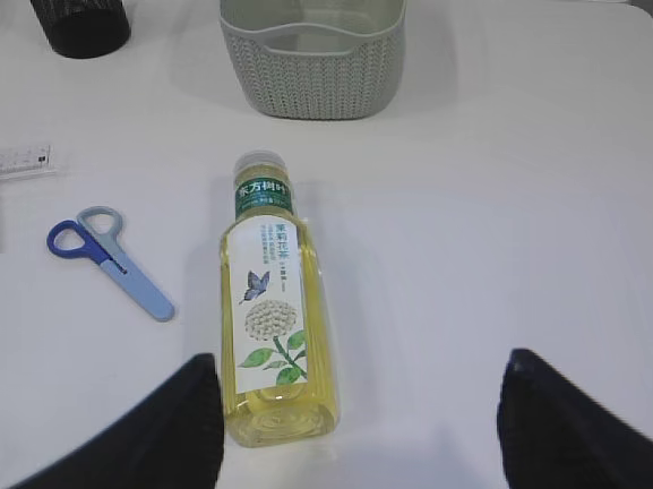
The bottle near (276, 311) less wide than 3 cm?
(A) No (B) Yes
A
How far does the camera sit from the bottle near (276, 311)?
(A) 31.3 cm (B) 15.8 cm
A
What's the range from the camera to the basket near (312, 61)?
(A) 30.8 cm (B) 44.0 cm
B
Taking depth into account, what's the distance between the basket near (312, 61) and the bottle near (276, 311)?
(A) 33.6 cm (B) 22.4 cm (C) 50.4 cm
B
